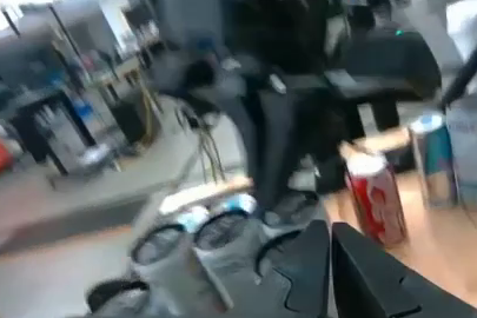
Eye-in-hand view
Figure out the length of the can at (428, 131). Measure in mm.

139 millimetres

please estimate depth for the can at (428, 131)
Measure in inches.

20.1 inches

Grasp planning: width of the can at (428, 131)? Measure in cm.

4.9 centimetres

